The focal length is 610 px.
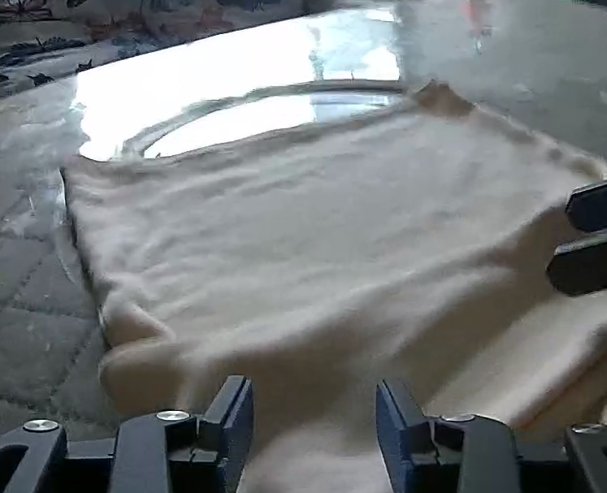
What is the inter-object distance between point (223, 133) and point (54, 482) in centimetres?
34.8

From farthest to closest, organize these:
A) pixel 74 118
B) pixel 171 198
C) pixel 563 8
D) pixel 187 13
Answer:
1. pixel 187 13
2. pixel 563 8
3. pixel 74 118
4. pixel 171 198

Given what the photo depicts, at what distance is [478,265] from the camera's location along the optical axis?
0.23 metres

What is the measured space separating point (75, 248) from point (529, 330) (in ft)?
0.73

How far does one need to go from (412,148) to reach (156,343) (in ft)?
0.75

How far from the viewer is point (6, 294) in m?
0.27

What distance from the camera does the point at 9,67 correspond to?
1.49 m

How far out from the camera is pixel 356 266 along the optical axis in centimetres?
27.0

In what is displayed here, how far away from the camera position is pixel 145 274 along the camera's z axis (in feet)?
0.88

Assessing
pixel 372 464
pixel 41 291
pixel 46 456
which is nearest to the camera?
pixel 46 456

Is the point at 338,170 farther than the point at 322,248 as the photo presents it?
Yes

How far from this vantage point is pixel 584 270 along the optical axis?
0.614 ft

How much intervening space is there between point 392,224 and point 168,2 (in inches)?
66.13

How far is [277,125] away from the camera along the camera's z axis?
1.366 feet

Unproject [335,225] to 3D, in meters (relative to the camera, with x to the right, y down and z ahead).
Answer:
(0.016, -0.010, 0.301)

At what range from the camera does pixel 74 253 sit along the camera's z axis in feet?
0.97

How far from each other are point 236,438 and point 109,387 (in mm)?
91

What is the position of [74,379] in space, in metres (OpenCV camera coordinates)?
(-0.089, 0.052, 0.220)

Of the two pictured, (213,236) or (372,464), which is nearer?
(372,464)

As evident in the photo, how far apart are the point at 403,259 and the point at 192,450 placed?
0.18 m

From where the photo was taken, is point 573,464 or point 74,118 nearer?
point 573,464

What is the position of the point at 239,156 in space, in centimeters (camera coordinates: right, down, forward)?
(-4.0, -5.6, 37.4)

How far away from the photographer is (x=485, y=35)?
604 millimetres
